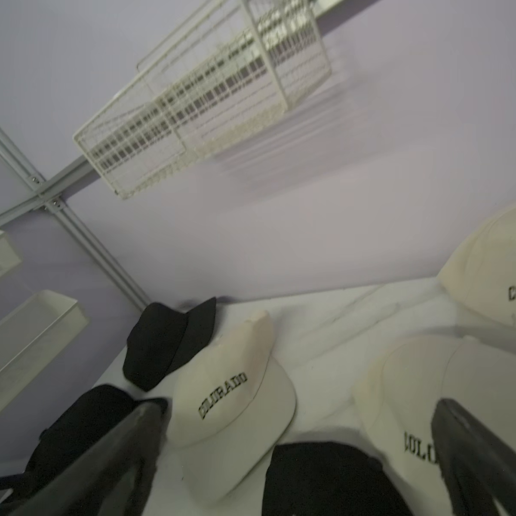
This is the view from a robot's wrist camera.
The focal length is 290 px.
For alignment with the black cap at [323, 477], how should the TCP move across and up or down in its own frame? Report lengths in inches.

It's 1.1 inches to the right and 8.6 inches down.

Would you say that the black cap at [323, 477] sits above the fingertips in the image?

No.

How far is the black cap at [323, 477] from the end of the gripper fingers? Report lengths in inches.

The black cap at [323, 477] is 9.5 inches away.

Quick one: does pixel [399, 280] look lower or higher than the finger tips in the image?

In the image, pixel [399, 280] appears higher than the finger tips.

